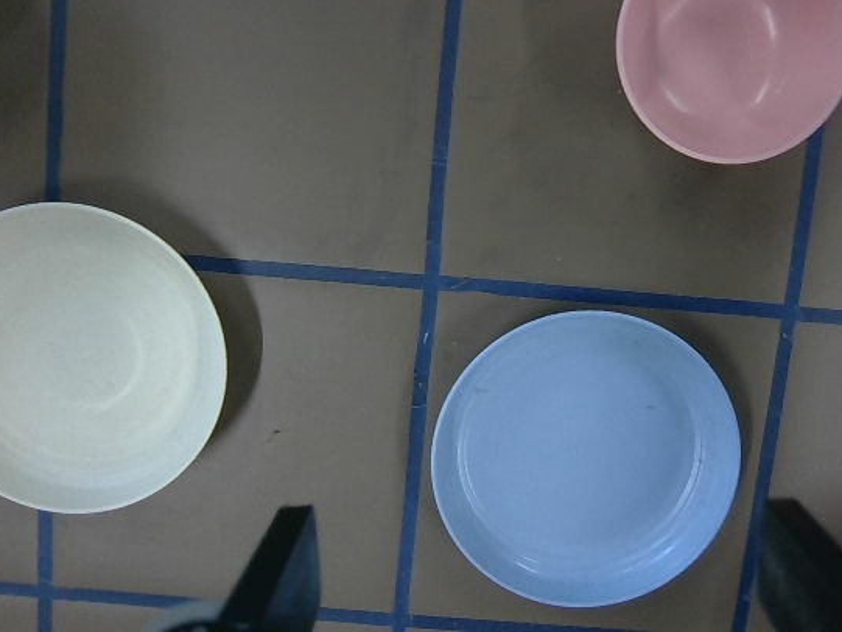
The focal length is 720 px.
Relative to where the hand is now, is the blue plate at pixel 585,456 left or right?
Right

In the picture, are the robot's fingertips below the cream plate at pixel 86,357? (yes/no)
Yes

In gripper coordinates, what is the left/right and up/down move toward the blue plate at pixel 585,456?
Right: 5.7 cm, down: 10.7 cm

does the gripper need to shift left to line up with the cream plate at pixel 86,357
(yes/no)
Yes

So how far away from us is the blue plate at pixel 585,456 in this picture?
Around 48.5 cm

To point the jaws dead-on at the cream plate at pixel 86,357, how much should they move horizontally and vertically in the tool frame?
Left: 26.9 cm, down: 3.6 cm

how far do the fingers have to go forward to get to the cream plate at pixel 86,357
Around 30.2 cm

